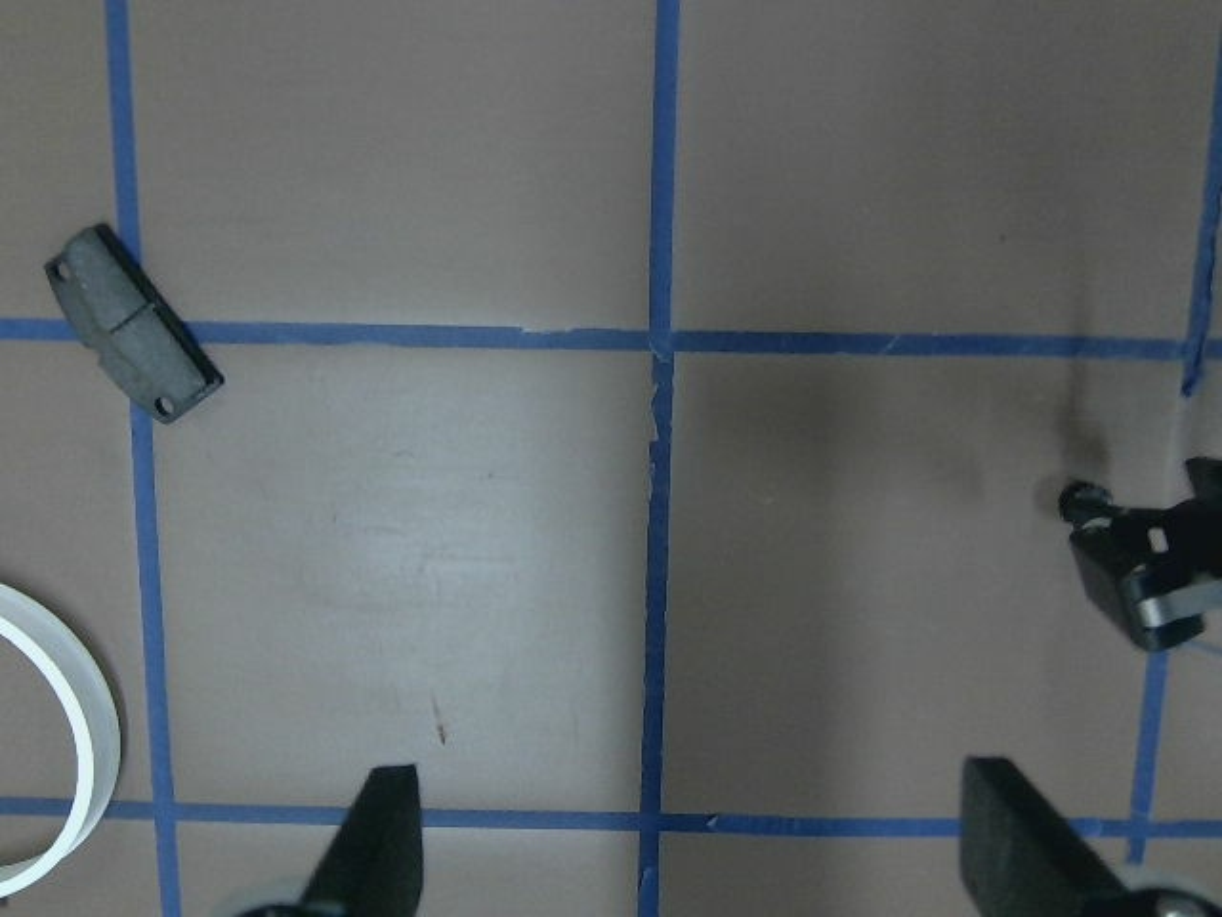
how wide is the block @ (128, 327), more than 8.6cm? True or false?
False

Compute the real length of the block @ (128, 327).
8.8cm

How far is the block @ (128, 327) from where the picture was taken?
39.3cm

